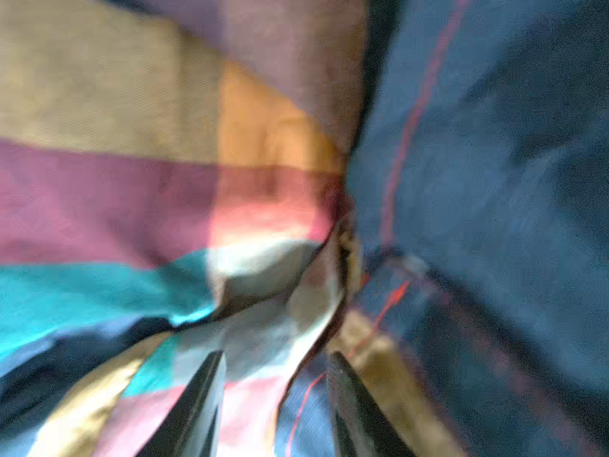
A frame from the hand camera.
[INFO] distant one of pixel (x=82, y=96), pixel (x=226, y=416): Pixel (x=226, y=416).
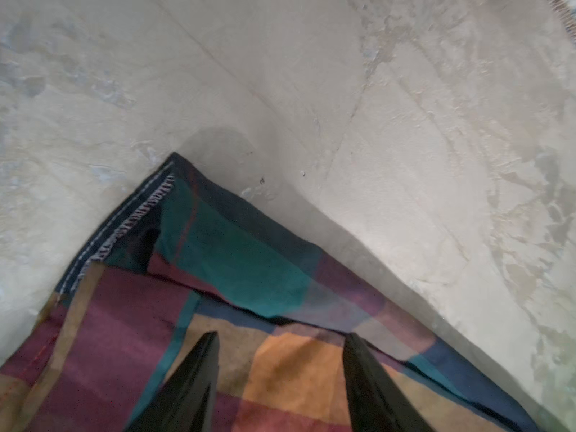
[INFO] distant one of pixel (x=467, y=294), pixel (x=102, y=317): Pixel (x=467, y=294).
